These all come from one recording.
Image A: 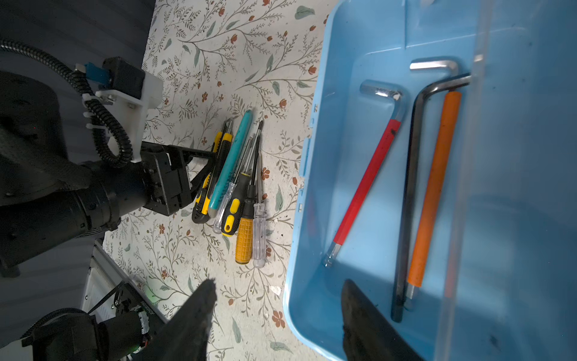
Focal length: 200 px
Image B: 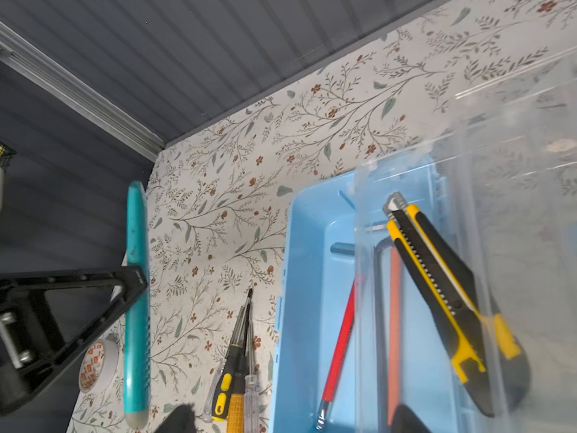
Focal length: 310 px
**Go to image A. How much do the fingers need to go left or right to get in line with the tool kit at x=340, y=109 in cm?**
6.8 centimetres right

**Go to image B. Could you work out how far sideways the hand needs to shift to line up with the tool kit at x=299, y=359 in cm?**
1.0 centimetres right

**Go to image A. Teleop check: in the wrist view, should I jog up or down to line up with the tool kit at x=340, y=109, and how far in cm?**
5.1 centimetres up

